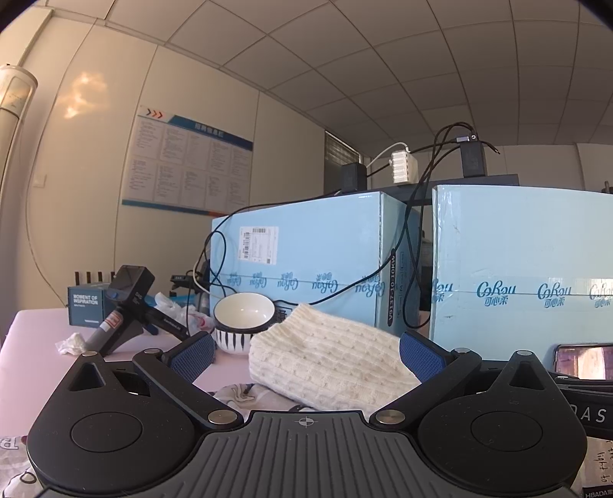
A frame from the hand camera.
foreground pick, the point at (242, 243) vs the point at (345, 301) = The point at (345, 301).
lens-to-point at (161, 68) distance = 168 centimeters.
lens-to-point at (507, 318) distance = 29 centimeters.
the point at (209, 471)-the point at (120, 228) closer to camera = The point at (209, 471).
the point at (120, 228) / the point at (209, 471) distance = 204 centimeters.
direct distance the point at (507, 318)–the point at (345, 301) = 24 centimeters.
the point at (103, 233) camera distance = 153 centimeters.
